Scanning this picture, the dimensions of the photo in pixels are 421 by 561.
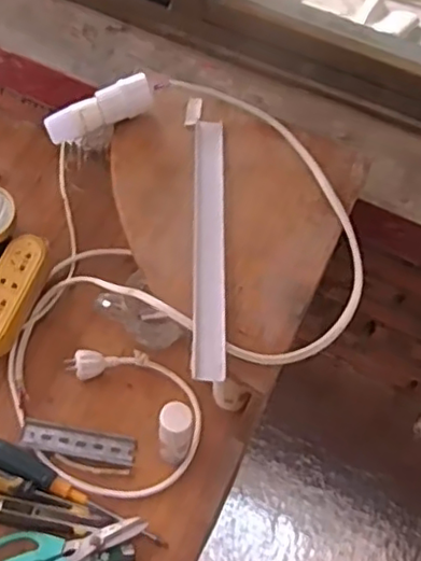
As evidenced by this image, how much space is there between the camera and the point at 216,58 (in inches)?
33.45

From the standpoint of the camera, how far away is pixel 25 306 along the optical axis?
775mm

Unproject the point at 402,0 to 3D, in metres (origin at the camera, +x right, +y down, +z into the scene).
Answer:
(0.567, -0.846, 2.071)

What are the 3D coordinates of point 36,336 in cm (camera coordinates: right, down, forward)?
(-21.9, 7.0, 80.8)

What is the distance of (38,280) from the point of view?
0.784 metres

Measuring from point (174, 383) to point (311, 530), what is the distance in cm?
54.1

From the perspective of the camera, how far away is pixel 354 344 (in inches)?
48.11

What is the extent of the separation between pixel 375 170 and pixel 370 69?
0.401ft

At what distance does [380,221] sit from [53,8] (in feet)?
1.757

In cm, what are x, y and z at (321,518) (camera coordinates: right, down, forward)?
(18.7, 41.3, 118.7)

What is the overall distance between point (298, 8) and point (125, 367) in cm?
50.7

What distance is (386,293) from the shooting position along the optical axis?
3.451 feet

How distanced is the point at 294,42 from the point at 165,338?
1.293ft

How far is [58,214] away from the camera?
0.873 meters

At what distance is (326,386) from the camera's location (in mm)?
1340

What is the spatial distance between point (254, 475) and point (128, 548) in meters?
0.551

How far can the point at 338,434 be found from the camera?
51.93 inches

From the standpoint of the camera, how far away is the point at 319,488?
47.67 inches
